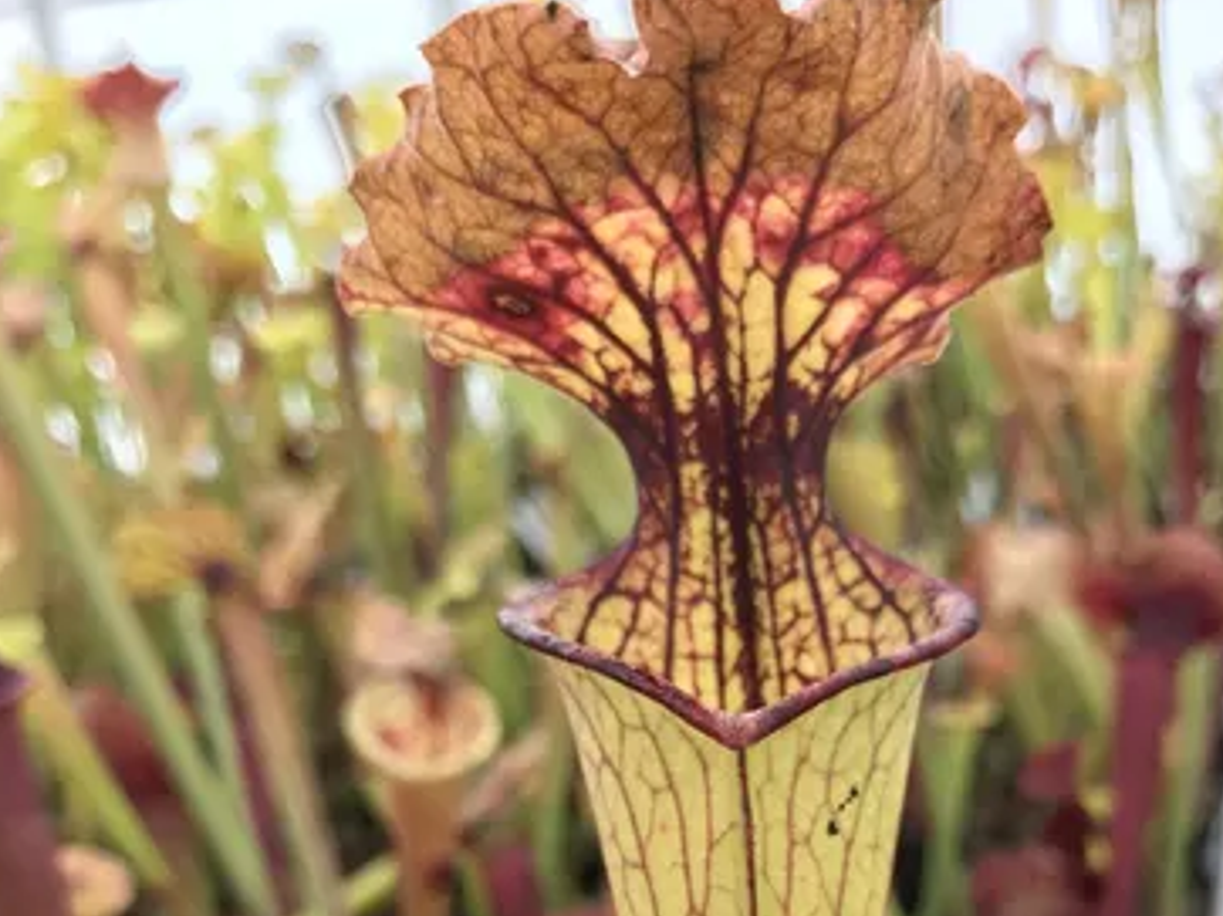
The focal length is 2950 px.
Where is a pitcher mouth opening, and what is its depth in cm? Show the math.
Location: (778, 711)
Edge pixels: (515, 640), (974, 633)
Apparent span = √((974 − 515)² + (640 − 633)²) = 459 px
True span ≈ 6.9 cm
Distance from the camera = focal length × true span ÷ apparent span = 2950 × 6.9 ÷ 459 = 44.3 cm
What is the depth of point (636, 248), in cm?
43.4
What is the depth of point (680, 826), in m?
0.444
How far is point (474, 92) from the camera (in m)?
0.419
